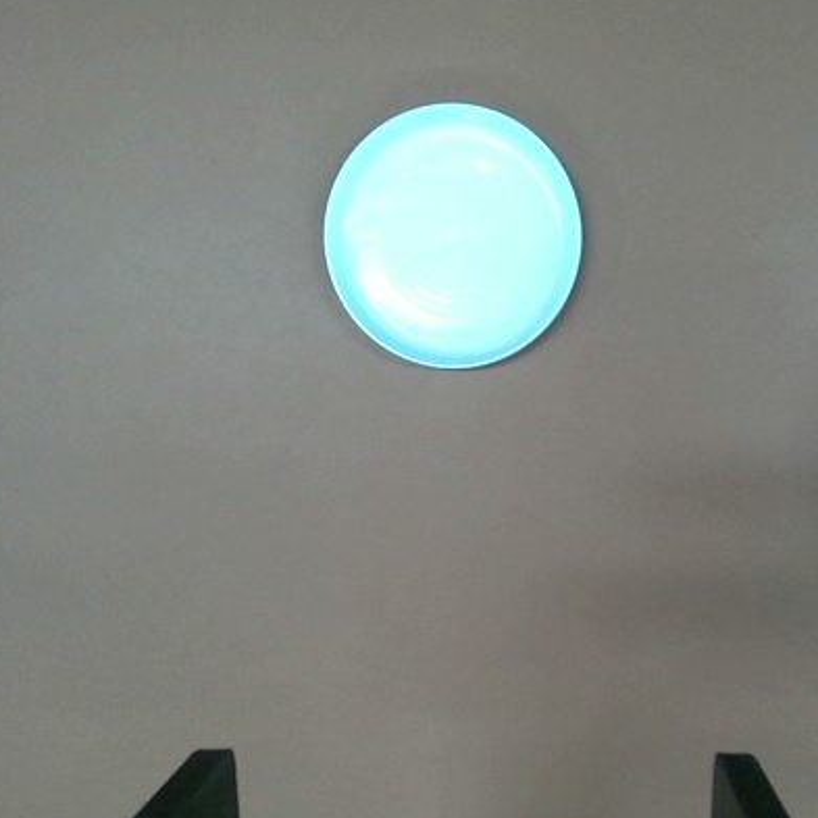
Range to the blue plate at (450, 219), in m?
0.589
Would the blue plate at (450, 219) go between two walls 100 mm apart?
No.
